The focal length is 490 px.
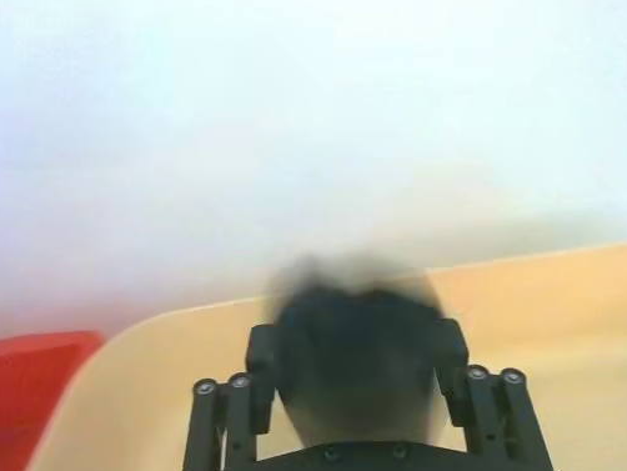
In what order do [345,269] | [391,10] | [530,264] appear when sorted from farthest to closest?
[345,269]
[530,264]
[391,10]

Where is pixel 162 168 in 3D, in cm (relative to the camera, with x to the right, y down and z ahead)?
(-8.3, -3.7, 27.6)

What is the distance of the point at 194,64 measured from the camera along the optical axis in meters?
0.244

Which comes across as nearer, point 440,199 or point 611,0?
point 611,0

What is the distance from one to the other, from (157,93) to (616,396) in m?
0.300

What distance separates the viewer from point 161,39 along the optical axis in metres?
0.235

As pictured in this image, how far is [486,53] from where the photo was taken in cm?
25.2

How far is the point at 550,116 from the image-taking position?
0.274 metres

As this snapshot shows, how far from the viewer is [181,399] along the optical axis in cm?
30.8

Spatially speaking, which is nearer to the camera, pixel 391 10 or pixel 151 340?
pixel 391 10

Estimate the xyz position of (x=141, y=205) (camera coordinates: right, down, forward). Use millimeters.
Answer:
(-99, -17, 290)

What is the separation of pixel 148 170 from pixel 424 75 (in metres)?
0.158

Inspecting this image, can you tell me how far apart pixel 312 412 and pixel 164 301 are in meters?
0.204

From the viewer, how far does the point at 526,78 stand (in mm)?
260

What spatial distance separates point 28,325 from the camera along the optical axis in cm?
34.0

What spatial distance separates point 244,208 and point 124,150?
72mm

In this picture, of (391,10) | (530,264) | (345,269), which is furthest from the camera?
(345,269)

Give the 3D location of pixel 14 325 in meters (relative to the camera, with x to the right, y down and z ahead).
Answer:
(-0.204, 0.061, 0.340)

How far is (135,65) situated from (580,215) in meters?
0.279

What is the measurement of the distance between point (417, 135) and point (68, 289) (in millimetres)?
242

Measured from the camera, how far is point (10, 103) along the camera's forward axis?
0.250 meters

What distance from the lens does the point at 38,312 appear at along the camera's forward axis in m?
0.334

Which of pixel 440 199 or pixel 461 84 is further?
pixel 440 199
